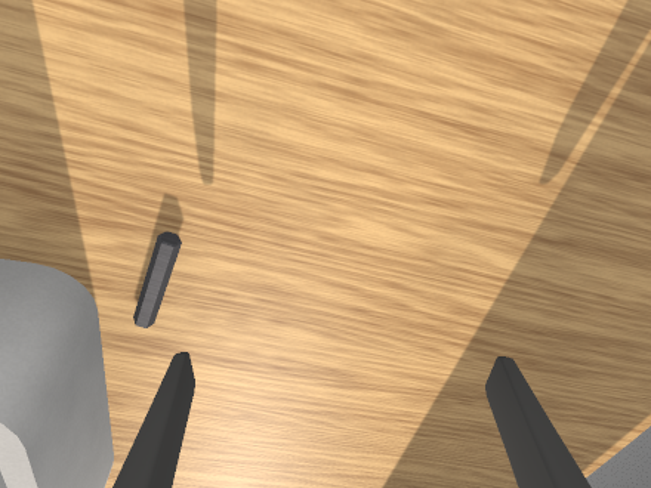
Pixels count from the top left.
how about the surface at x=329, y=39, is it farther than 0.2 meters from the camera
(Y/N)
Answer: N
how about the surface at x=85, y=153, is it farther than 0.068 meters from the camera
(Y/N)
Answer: Y
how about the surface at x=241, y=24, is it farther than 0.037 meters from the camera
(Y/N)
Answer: Y
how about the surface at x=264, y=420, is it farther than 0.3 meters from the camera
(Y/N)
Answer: N
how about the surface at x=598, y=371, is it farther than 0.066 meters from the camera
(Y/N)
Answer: Y
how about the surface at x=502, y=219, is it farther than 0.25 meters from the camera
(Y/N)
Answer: N
